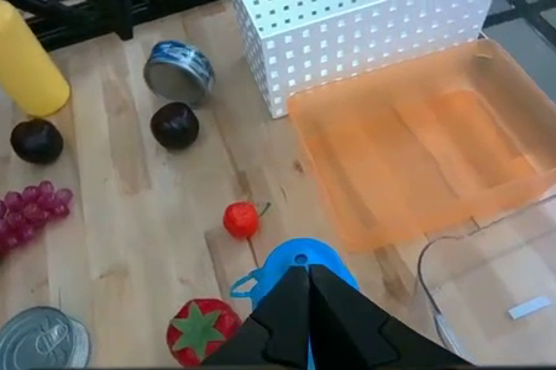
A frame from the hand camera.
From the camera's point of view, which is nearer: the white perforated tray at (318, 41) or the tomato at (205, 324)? the tomato
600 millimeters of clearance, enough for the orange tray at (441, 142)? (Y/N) Y
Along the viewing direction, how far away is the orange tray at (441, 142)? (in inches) 18.6 inches
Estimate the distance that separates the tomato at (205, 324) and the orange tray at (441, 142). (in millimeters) 340 millimeters
